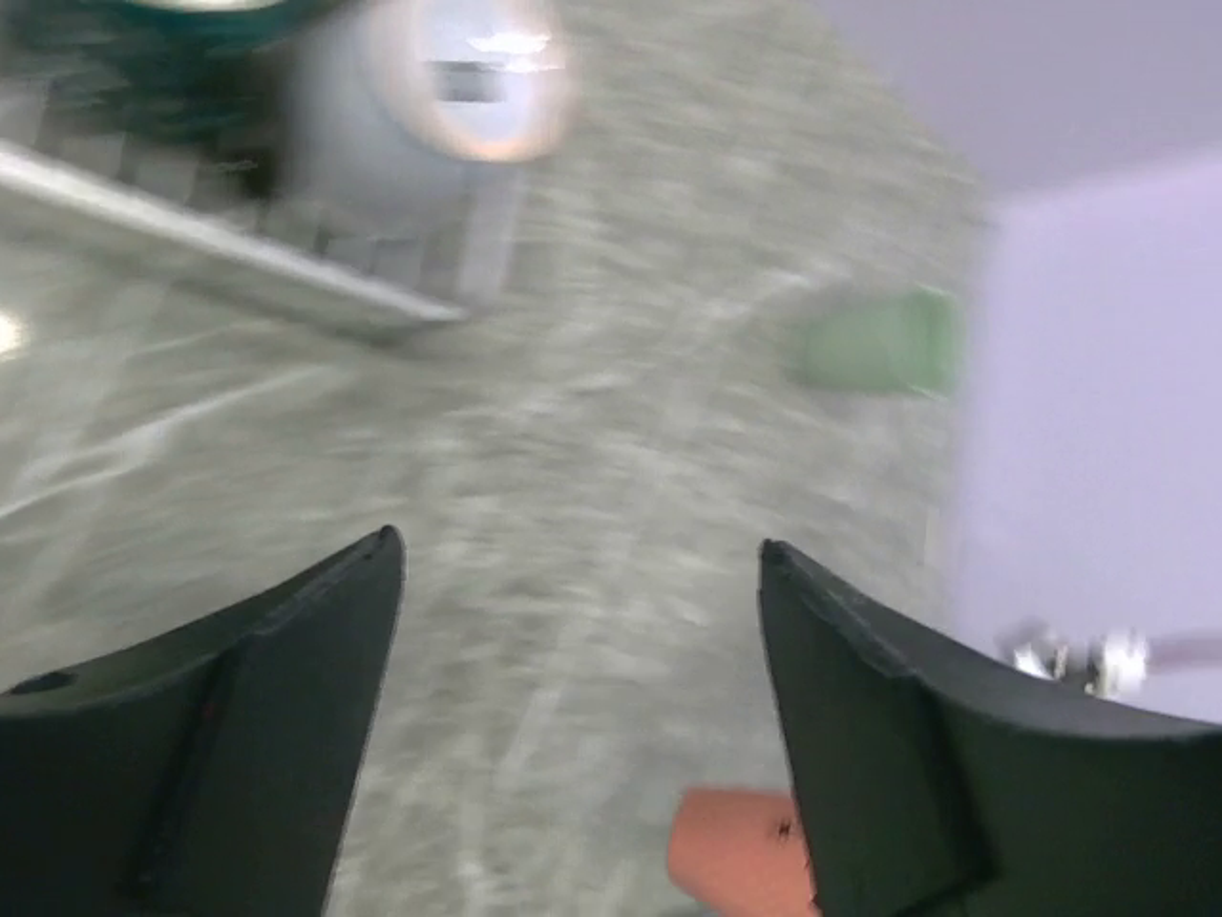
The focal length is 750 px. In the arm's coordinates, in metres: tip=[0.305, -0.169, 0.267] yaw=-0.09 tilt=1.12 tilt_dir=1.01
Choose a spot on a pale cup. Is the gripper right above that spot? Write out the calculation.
Pale cup: pixel (430, 106)
Going straight down, the gripper lands at: (216, 519)
Gap right in the image ≈ 0.019 m
Gap up in the image ≈ 0.138 m
Image right, in the arm's axes = (cos(yaw), sin(yaw)) = (cos(-0.09), sin(-0.09)) = (0.996, -0.090)
Image up, in the arm's axes = (-sin(yaw), cos(yaw)) = (0.090, 0.996)
Move = gap right * image right + gap up * image up = 0.019 * (0.996, -0.090) + 0.138 * (0.090, 0.996) = (0.031, 0.136) m
New position = tip + move = (0.305, -0.169) + (0.031, 0.136) = (0.336, -0.033) m
Distance to move = sqrt(0.031^2 + 0.136^2) = 0.139 m
Lined up (within 0.02 m)? 0.139 >= 0.02, so no
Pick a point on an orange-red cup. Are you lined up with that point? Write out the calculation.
Orange-red cup: pixel (741, 856)
Going straight down, the gripper lands at: (216, 519)
Gap right in the image ≈ 0.179 m
Gap up in the image ≈ -0.147 m
Image right, in the arm's axes = (cos(yaw), sin(yaw)) = (cos(-0.09), sin(-0.09)) = (0.996, -0.090)
Image up, in the arm's axes = (-sin(yaw), cos(yaw)) = (0.090, 0.996)
Move = gap right * image right + gap up * image up = 0.179 * (0.996, -0.090) + (-0.147) * (0.090, 0.996) = (0.165, -0.163) m
New position = tip + move = (0.305, -0.169) + (0.165, -0.163) = (0.470, -0.332) m
Distance to move = sqrt(0.165^2 + (-0.163)^2) = 0.232 m
Lined up (within 0.02 m)? 0.232 >= 0.02, so no
